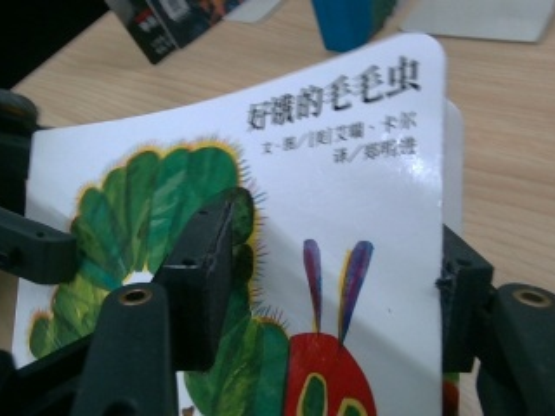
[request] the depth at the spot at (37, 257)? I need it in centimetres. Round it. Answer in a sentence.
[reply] The spot at (37, 257) appears at a camera distance of 14 cm.
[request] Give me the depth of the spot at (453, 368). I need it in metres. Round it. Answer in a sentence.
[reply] Looking through the camera, the spot at (453, 368) is about 0.07 m away.
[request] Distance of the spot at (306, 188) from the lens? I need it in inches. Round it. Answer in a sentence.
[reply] The spot at (306, 188) sits 3 in from the camera.
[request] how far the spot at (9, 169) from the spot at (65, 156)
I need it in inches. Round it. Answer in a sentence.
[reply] A string stretched from the spot at (9, 169) to the spot at (65, 156) would measure 2 in.
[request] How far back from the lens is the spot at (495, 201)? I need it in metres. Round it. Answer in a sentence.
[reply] The spot at (495, 201) sits 0.16 m from the camera.
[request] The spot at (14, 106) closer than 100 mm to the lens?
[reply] no
